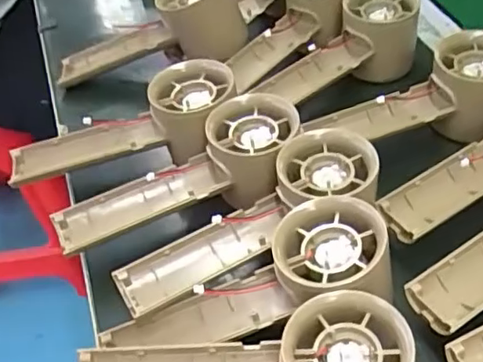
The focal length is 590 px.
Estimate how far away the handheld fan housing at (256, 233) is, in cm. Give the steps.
Edge pixels: (119, 294), (366, 140)
Actual size: about 16.3 cm
Apparent size = sqrt((366 - 119)^2 + (294 - 140)^2) = 291 px
Depth = focal length * actual size / apparent size = 590 * 16.3 / 291 = 33.0 cm
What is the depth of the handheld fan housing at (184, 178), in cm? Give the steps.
Edge pixels: (64, 252), (292, 103)
Actual size: about 16.8 cm
Apparent size = sqrt((292 - 64)^2 + (252 - 103)^2) = 272 px
Depth = focal length * actual size / apparent size = 590 * 16.8 / 272 = 36.4 cm
